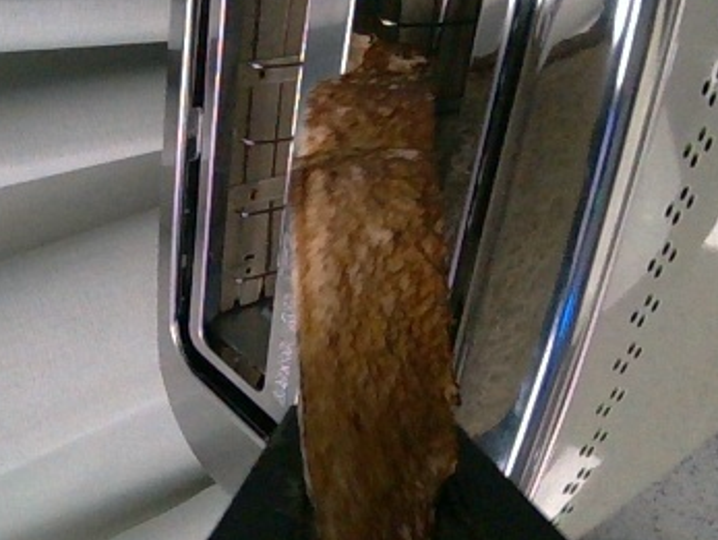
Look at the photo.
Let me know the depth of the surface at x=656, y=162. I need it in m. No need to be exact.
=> approximately 0.17 m
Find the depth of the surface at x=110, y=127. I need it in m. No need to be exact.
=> approximately 0.31 m
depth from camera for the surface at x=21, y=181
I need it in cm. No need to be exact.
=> approximately 30 cm
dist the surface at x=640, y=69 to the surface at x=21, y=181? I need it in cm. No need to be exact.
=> approximately 23 cm
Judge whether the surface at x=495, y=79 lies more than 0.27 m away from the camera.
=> no
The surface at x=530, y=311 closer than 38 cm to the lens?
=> yes
